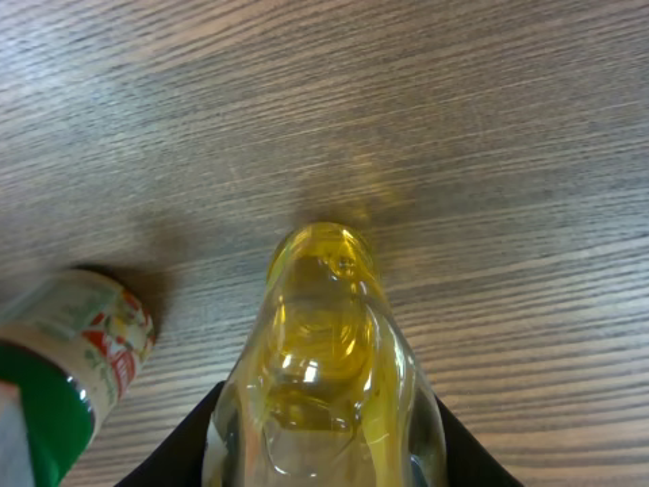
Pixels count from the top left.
- depth of point (498,457): 24.8 centimeters.
- depth at point (519,161): 17.6 centimeters.
- depth reading for point (452,187): 18.3 centimeters.
- farther from camera (point (511,131) vs point (425,357)): Point (425,357).
- point (637,365) z-depth: 21.2 centimeters.
- point (523,73) z-depth: 16.2 centimeters.
- point (452,187) → point (637,365) length: 13.3 centimeters.
